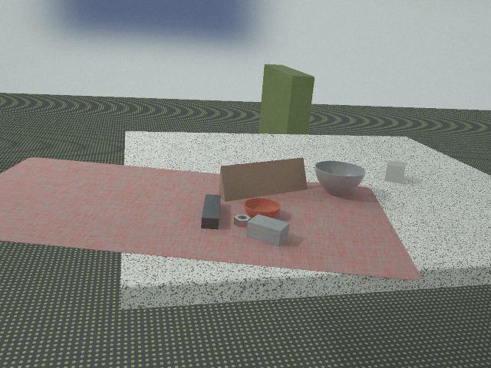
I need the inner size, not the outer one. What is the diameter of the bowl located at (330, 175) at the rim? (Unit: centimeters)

about 7.9 cm

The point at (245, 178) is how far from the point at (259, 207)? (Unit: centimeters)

about 6.3 cm

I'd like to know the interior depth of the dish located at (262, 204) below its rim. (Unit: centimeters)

about 1.2 cm

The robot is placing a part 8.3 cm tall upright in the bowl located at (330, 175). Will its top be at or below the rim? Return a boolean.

false

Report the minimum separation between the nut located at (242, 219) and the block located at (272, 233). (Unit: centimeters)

about 1.2 cm

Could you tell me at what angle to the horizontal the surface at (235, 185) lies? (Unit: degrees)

about 68°

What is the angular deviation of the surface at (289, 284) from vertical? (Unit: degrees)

about 0°

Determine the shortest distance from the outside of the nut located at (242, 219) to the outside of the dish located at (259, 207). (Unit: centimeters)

about 0.9 cm

